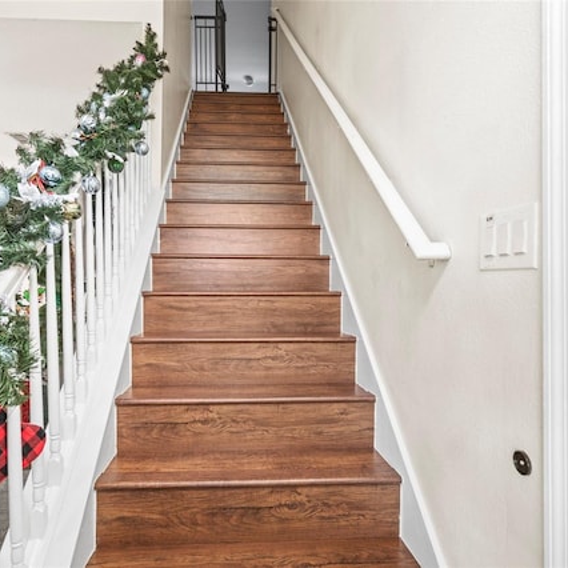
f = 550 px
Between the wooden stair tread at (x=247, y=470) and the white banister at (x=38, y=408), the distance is 0.7 meters.
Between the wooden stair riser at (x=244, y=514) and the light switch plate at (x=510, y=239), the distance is 1.2 meters.
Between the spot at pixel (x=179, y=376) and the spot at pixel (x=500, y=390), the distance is 1.3 meters.
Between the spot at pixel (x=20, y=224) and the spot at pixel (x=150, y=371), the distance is 1.1 meters.
